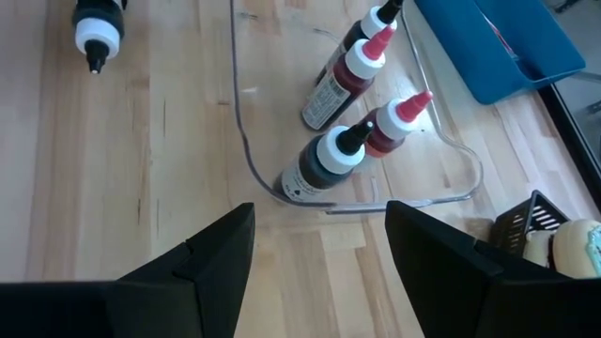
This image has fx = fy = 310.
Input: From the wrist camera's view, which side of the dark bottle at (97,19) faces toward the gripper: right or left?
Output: right
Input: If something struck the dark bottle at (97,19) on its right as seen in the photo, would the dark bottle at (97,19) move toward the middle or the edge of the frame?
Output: the edge
